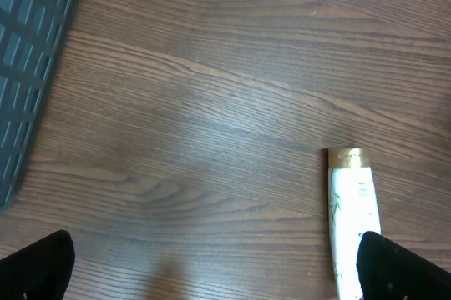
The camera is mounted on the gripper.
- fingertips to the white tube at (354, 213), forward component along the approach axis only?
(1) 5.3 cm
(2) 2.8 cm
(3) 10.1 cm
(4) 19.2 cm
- 4
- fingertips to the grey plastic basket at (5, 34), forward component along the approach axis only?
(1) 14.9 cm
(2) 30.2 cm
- 1
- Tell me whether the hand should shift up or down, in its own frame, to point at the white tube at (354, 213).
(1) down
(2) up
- 1
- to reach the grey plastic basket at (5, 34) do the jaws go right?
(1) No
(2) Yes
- 1
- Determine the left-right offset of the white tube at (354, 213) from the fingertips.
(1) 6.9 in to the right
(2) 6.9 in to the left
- 1
